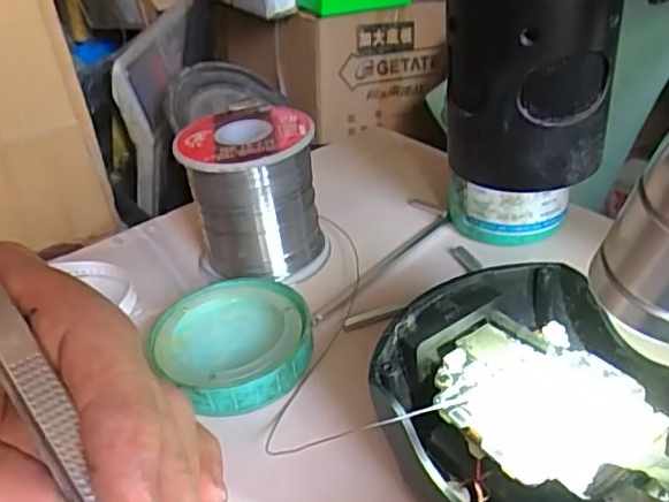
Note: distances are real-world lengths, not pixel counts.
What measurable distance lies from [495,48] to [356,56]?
2.626 ft

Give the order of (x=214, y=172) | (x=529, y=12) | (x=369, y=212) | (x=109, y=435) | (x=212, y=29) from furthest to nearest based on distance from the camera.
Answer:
(x=212, y=29)
(x=369, y=212)
(x=214, y=172)
(x=109, y=435)
(x=529, y=12)

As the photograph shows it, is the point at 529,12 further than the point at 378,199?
No

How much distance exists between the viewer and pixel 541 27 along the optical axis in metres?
0.104

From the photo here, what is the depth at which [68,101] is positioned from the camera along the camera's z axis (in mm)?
666

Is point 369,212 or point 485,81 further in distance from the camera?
point 369,212

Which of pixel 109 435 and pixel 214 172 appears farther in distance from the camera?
pixel 214 172

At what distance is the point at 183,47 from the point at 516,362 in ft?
2.953

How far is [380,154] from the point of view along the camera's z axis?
1.350 ft

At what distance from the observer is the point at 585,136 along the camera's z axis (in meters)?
0.117

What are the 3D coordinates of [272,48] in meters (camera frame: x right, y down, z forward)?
(-0.085, -0.276, 0.887)

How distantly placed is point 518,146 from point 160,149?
828 mm

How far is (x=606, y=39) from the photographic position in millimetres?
111

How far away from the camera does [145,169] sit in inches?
34.15

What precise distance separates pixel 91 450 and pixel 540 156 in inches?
4.18

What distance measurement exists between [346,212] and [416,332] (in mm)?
155

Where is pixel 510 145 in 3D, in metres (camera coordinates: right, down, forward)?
(0.032, -0.019, 0.118)

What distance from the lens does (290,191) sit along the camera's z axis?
290 mm

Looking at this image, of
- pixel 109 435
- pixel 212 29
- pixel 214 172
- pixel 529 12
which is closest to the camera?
pixel 529 12

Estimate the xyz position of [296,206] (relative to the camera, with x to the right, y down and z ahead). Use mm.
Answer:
(-17, -20, 296)

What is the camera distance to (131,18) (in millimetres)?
1124

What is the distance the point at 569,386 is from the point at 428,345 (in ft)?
0.145

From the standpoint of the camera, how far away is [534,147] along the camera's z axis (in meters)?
0.117
